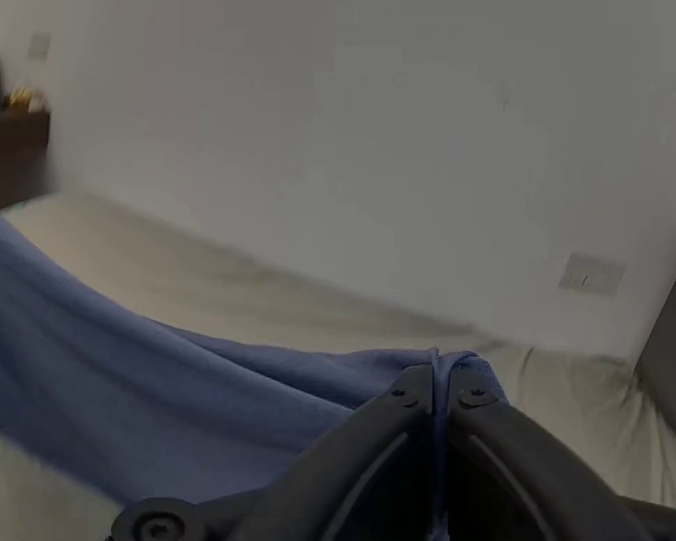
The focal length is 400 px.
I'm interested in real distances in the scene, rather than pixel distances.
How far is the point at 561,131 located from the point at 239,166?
886mm

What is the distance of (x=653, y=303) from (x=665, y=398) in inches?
11.70

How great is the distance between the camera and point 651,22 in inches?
25.16

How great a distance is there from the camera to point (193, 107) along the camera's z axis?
1097 millimetres

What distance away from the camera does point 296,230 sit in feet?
3.716

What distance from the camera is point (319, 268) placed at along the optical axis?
1.155 meters

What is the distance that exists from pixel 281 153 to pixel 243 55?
0.302 metres

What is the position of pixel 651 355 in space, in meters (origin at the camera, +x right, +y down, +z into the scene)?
(0.853, 0.283, 0.870)

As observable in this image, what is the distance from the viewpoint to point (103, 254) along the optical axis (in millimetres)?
1017

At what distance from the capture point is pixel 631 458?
2.096ft

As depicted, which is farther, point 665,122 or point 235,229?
point 235,229

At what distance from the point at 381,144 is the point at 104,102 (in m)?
1.017

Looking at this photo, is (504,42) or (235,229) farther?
(235,229)

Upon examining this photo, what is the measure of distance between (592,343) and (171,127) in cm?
143.7

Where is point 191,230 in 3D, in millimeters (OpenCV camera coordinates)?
(-475, -112, 1247)

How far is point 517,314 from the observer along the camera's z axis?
103.5 cm

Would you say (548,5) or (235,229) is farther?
(235,229)

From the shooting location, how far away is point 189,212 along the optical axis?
4.026 ft

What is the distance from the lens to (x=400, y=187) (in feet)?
3.283

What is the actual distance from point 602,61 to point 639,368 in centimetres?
88.5

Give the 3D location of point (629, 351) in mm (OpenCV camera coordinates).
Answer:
(854, 287, 971)
